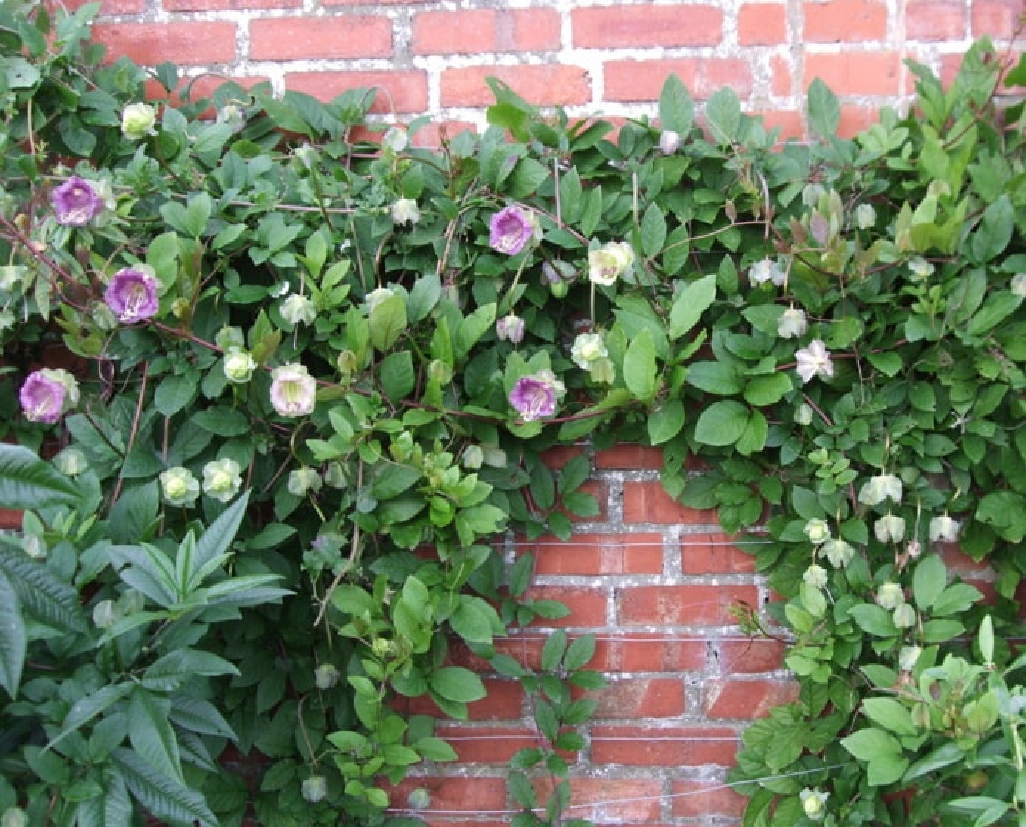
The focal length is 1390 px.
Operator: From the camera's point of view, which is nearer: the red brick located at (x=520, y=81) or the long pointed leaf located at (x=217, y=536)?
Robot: The long pointed leaf.
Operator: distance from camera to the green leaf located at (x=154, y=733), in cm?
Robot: Depth: 162.1 cm.
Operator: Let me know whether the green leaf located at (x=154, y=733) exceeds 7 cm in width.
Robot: no
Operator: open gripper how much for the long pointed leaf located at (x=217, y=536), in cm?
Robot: Close to 3.5 cm.
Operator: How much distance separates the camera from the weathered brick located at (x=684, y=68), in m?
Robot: Somewhere near 2.031 m.
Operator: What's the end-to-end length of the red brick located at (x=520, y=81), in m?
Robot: Estimated 0.217 m.
